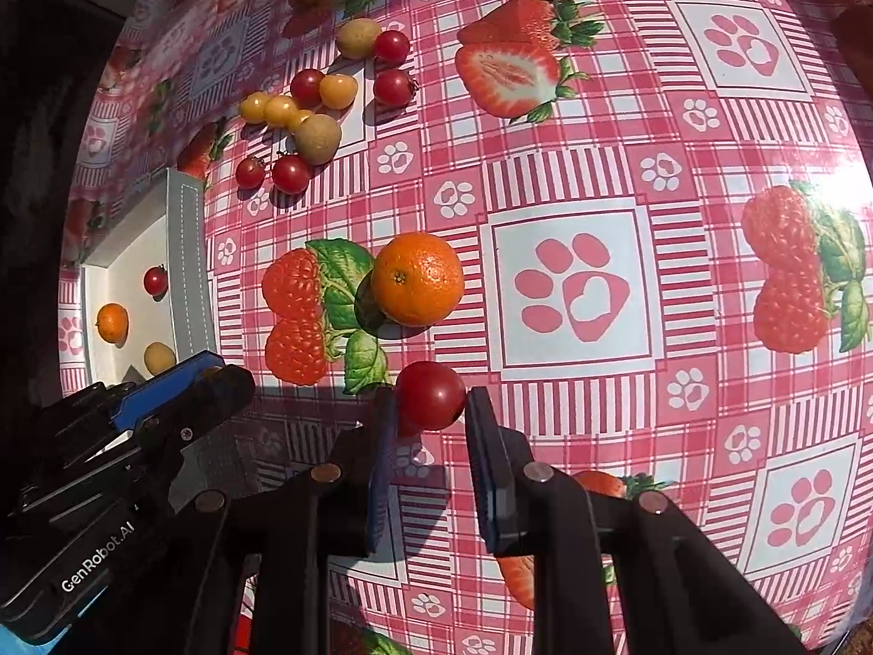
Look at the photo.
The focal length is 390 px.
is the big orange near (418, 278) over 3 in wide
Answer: no
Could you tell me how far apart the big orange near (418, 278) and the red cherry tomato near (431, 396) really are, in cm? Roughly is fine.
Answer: 5 cm
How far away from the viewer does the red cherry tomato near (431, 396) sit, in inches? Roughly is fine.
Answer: 5 in
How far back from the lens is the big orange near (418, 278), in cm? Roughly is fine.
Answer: 15 cm
